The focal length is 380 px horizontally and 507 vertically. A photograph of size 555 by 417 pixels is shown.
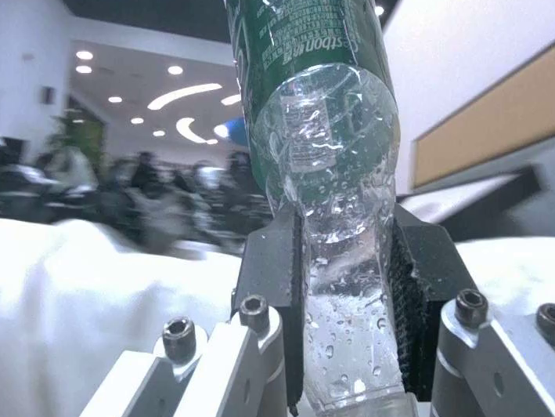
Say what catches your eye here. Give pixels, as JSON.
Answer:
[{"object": "clear bottle", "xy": [315, 96]}]

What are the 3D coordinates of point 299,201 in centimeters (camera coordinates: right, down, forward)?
(0.6, -0.1, 10.8)

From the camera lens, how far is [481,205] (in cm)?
46.8

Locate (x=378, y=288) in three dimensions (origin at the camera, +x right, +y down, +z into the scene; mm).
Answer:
(27, 16, 99)

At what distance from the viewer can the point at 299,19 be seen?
0.112 meters

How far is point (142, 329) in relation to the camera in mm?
257

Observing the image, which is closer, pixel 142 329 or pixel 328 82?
pixel 328 82

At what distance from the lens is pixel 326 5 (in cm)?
11.2

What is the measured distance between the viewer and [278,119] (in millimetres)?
112

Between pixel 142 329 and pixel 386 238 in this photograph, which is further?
pixel 142 329

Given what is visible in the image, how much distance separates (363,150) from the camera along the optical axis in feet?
0.345

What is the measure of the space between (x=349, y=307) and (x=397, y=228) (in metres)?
0.021

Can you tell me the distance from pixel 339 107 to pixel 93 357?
21.4cm

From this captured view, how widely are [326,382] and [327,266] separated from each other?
23 mm

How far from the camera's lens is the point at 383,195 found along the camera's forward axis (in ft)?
0.343

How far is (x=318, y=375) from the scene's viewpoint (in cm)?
10.0

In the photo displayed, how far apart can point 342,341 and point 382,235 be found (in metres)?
0.024
